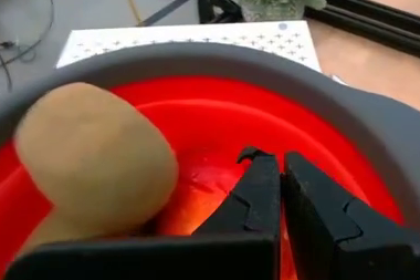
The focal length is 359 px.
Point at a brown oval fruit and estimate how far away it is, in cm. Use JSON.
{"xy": [97, 158], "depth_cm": 12.1}
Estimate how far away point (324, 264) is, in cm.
6.7
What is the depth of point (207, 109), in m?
0.186
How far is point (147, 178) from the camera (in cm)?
12.6
